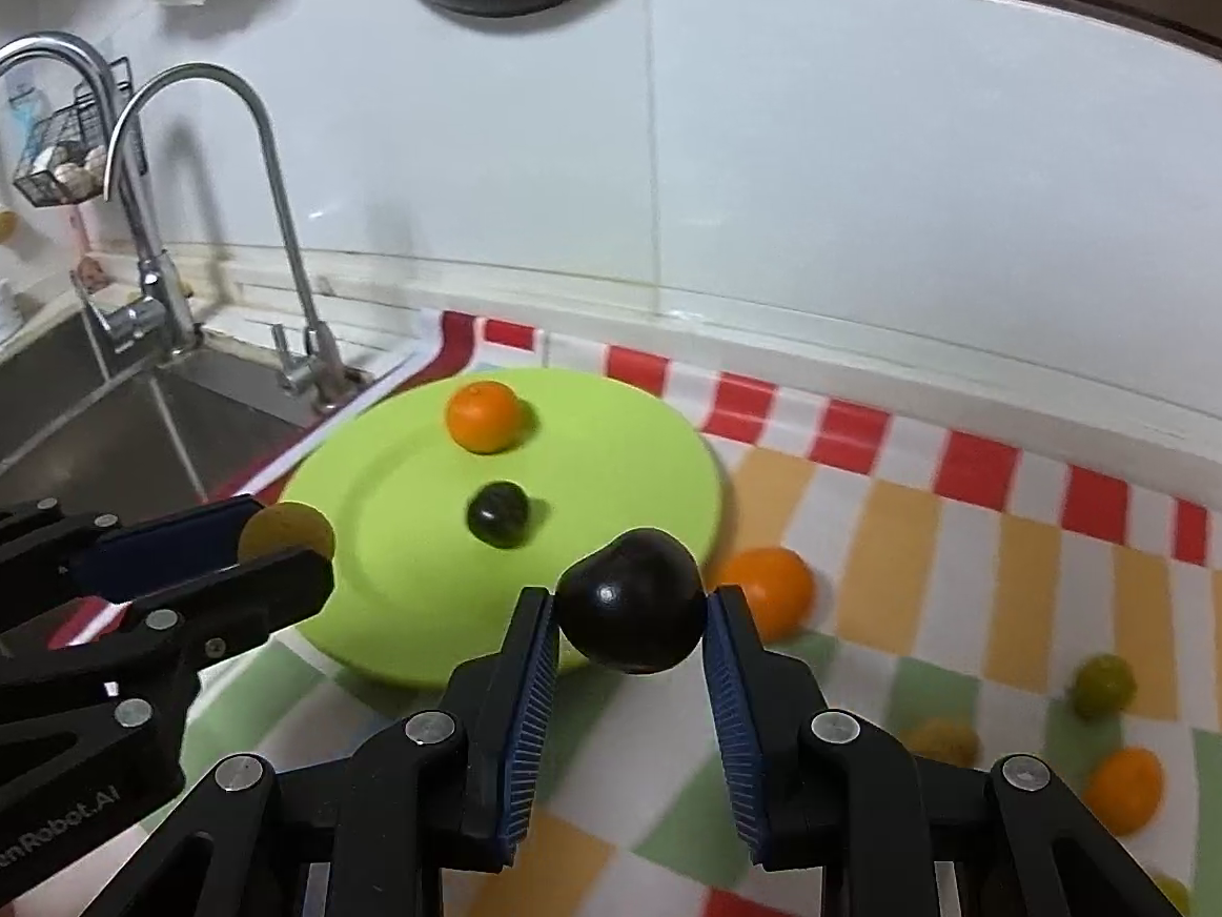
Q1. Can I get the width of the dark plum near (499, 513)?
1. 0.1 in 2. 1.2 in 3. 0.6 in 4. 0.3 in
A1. 2.

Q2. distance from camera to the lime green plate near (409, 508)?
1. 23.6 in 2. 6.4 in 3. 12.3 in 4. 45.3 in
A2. 3.

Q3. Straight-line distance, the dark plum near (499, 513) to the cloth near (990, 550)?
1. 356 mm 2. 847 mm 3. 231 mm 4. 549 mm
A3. 3.

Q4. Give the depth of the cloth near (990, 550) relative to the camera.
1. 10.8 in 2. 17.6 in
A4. 1.

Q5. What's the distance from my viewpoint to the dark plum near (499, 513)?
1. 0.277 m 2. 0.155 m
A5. 1.

